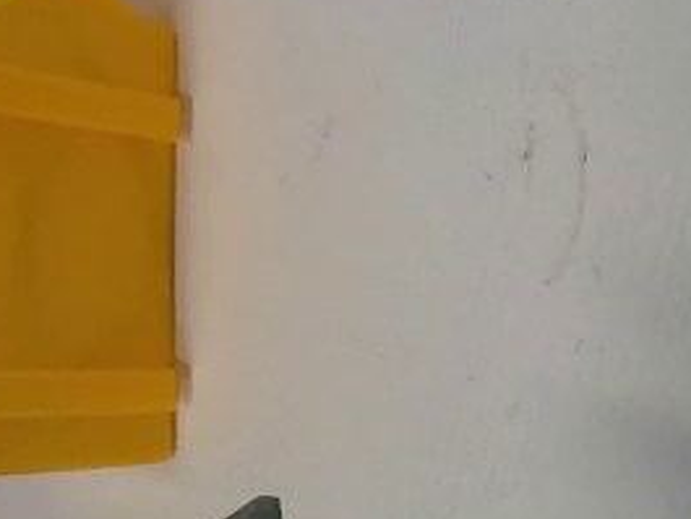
Between pixel (530, 462) and pixel (293, 71), the one that comes first in depth is pixel (530, 462).
As the crow flies, pixel (530, 462) to pixel (262, 460) is 111 mm.
From where the picture was taken, pixel (689, 79) is about 201 mm away.
